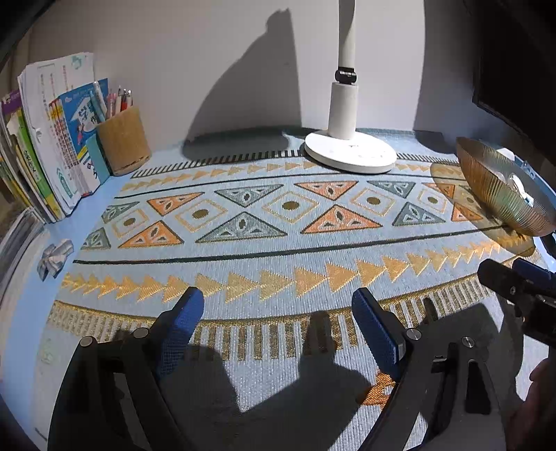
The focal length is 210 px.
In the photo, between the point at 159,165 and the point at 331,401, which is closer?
the point at 331,401

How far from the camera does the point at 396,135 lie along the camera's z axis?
383 mm

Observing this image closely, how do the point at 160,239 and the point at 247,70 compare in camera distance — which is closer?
the point at 160,239

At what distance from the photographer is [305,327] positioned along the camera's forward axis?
0.430 ft

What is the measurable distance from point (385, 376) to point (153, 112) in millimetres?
512

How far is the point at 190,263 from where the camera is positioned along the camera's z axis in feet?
0.572

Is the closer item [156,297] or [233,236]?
[156,297]

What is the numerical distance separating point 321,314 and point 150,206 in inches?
9.23

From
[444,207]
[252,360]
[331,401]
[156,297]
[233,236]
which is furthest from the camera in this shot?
[444,207]

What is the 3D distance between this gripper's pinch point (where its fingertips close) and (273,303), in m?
0.022

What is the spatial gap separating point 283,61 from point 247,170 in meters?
0.224

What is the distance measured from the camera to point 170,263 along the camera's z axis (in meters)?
0.173

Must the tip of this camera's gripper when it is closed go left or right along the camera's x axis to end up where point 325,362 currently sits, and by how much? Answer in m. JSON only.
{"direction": "right", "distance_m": 0.032}

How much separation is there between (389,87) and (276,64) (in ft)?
0.755

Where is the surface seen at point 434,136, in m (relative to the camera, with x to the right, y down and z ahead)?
(0.387, -0.232, 0.374)

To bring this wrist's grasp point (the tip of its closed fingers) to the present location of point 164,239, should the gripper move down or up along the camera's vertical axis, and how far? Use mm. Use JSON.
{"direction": "up", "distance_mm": 26}

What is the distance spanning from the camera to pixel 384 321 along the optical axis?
7.8 centimetres

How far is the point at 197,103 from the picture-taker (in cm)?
33.4

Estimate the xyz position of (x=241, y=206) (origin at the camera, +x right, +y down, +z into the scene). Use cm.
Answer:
(-3.7, -2.8, 22.9)

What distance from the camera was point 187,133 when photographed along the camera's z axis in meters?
0.375

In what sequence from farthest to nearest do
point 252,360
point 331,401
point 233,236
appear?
1. point 233,236
2. point 252,360
3. point 331,401

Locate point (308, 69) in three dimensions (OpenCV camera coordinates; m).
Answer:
(0.059, -0.295, 0.304)

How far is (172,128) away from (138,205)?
21.1 centimetres

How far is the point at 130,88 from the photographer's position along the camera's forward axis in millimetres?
281

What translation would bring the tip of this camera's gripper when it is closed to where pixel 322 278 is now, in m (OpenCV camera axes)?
(0.036, 0.001, 0.029)

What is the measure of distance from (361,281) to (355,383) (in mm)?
80

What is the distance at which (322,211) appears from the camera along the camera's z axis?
217mm
